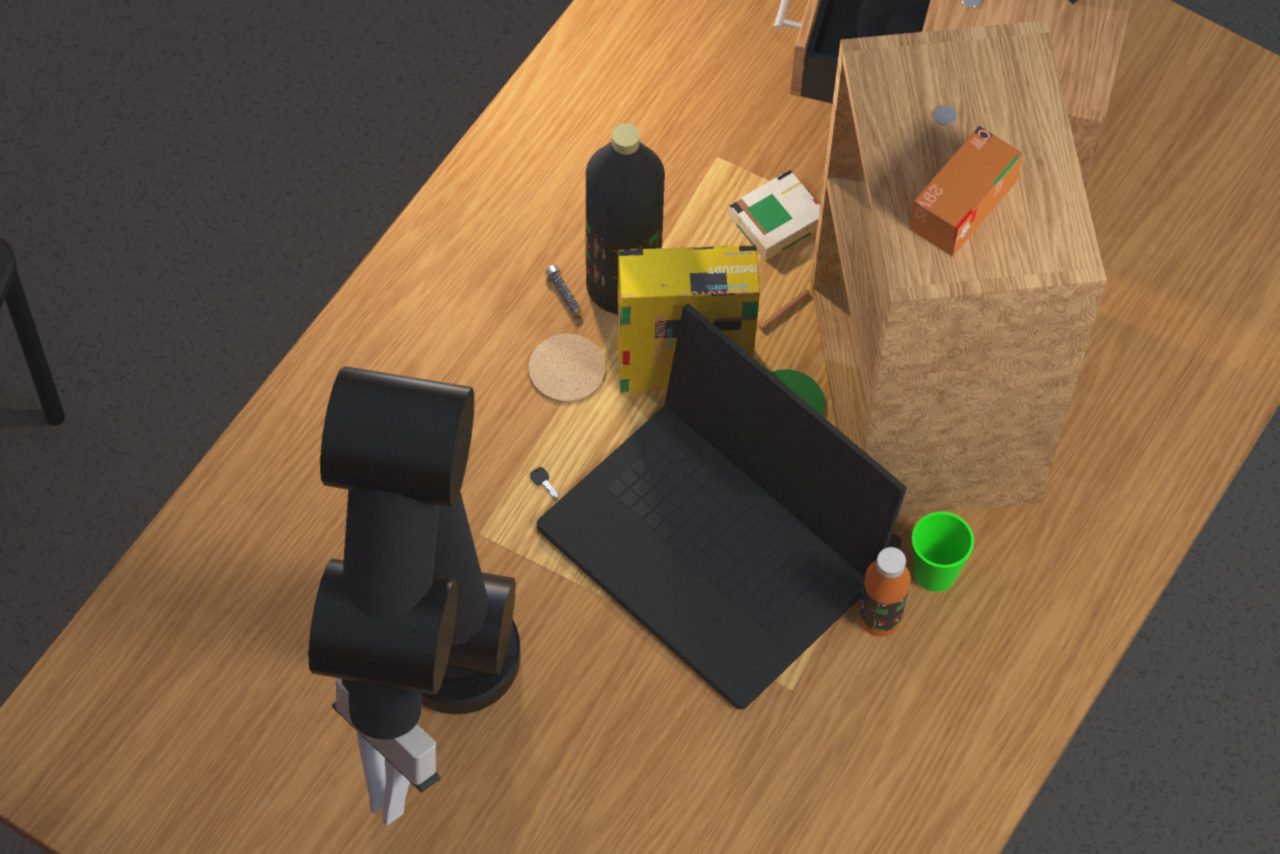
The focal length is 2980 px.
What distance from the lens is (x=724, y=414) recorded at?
3.317 metres

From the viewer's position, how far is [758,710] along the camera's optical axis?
3.243 metres

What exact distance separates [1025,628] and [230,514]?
0.897 metres

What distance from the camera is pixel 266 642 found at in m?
3.273

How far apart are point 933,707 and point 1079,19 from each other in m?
0.800

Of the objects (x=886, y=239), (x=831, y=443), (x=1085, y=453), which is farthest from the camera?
(x=1085, y=453)

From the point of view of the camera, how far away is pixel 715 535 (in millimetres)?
3327

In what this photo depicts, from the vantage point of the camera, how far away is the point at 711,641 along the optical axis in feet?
10.719

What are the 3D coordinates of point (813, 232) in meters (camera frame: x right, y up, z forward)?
(0.206, 0.231, 3.529)

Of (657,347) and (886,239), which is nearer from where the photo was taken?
(886,239)

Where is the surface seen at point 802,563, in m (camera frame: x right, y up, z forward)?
(0.181, -0.152, 3.312)

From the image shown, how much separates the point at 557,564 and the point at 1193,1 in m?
1.949

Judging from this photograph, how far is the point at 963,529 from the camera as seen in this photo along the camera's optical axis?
3266mm

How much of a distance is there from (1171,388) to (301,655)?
1043mm

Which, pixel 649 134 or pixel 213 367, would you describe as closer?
pixel 649 134

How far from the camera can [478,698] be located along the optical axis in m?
3.210

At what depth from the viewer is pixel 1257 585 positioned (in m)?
4.297
